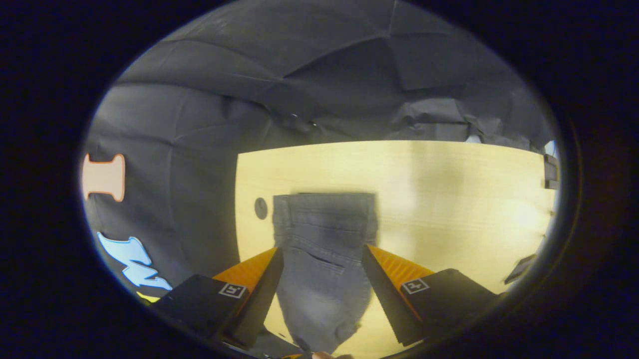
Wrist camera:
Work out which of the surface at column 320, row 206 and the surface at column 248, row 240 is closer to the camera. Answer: The surface at column 320, row 206.
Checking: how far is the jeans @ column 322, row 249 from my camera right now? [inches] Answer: About 9.4 in.
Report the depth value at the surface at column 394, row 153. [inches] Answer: About 8.1 in.
